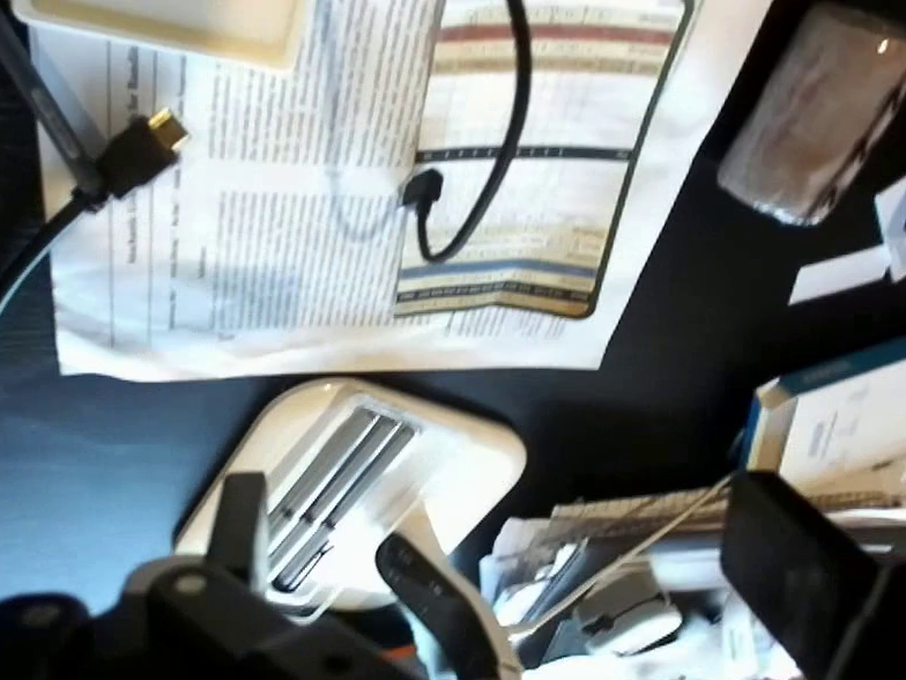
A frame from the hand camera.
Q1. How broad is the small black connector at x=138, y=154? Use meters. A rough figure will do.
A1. 0.02 meters

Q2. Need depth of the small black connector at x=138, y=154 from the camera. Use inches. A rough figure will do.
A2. 12 inches

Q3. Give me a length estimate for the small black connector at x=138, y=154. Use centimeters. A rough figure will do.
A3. 3 centimeters

